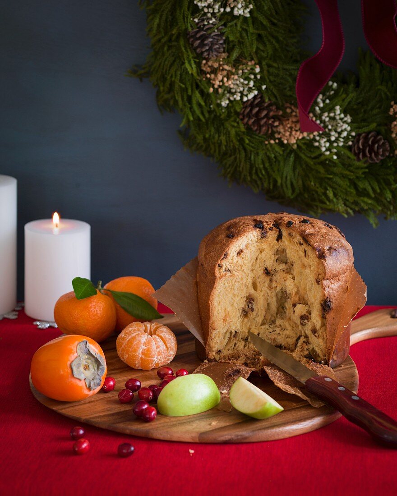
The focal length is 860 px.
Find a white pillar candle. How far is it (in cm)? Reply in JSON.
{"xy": [53, 262], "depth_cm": 105.7}
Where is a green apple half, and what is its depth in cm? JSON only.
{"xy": [188, 396], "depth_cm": 82.8}
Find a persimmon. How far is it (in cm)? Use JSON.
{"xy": [69, 368], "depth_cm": 83.7}
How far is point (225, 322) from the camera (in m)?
0.94
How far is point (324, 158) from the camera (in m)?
1.06
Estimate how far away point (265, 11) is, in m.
1.03
